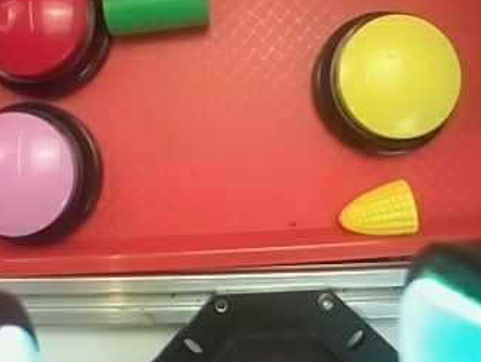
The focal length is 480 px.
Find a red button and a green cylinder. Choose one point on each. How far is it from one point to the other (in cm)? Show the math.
Red button: pixel (32, 19), depth ≈ 26.9 cm
Green cylinder: pixel (156, 3), depth ≈ 27.6 cm
Difference in the image plane ≈ 7.0 cm
Depth difference = 27.6 - 26.9 = 0.7 cm
Straight-line distance = √(difference in the image plane² + depth difference²) = √(7.0² + 0.7²) = 7.0 cm
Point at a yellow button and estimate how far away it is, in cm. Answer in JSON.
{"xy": [391, 78], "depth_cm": 26.6}
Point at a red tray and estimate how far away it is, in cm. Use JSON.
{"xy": [249, 213], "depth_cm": 29.6}
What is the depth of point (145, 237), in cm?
29.5
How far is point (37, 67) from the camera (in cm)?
27.2
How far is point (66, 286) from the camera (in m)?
0.289
